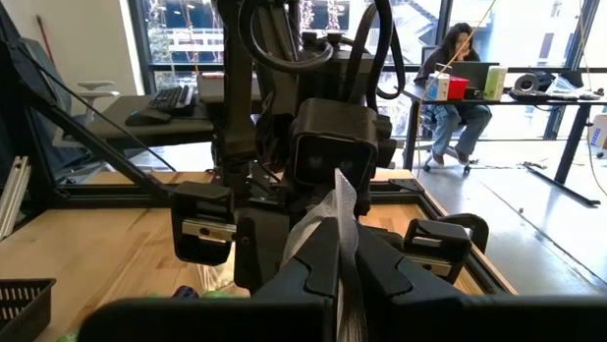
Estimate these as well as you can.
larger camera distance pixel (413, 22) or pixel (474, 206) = pixel (413, 22)
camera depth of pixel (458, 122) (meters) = 2.62
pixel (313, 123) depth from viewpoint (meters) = 0.19
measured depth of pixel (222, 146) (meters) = 0.58
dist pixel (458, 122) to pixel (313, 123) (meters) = 2.78
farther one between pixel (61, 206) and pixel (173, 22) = pixel (173, 22)
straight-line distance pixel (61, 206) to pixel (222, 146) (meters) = 0.34
